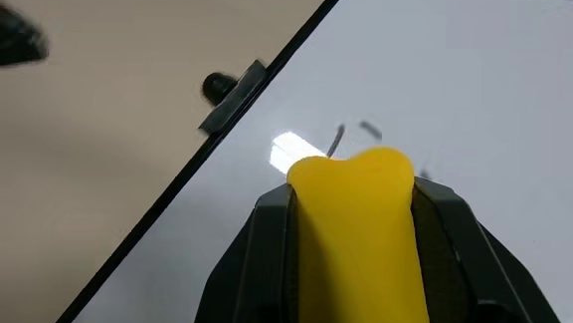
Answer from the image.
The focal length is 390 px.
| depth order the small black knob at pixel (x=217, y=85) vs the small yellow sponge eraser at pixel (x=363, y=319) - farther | the small black knob |
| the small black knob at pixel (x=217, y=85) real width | 1 cm |
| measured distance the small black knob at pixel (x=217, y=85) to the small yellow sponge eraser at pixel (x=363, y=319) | 10 cm |
